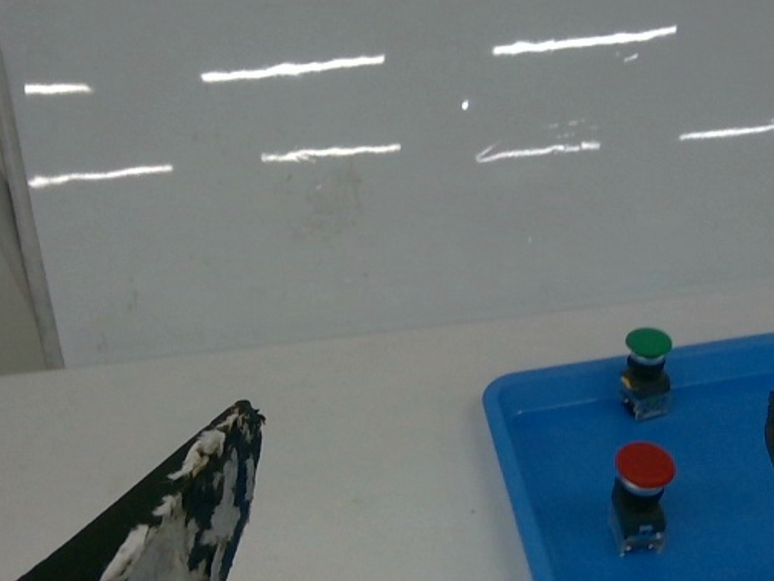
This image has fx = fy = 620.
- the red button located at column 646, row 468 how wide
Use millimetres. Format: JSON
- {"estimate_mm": 37}
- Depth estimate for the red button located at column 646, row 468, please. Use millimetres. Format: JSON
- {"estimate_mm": 393}
